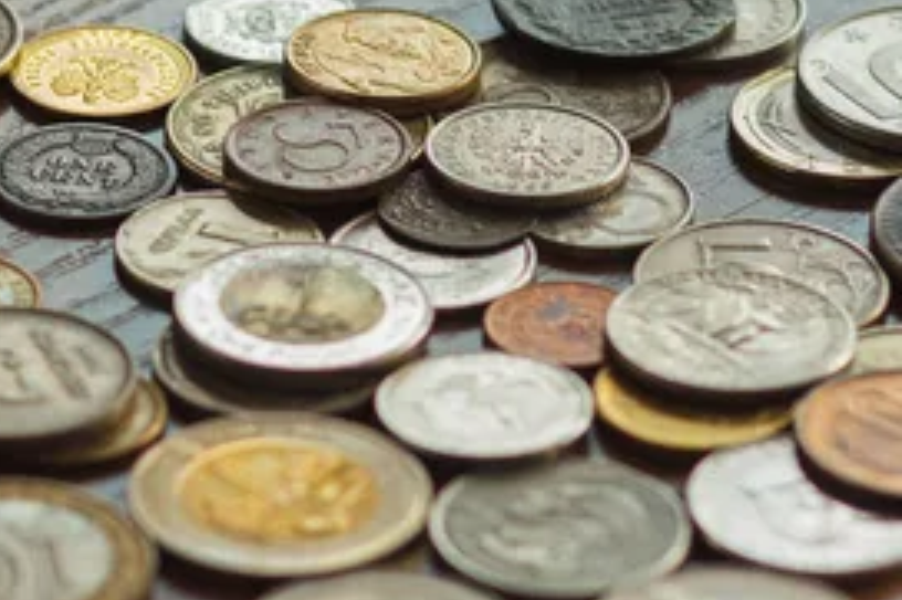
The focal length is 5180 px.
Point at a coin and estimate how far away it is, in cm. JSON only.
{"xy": [280, 495], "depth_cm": 45.7}
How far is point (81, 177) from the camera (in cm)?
50.4
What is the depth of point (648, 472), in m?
0.464
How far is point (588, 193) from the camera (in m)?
0.497
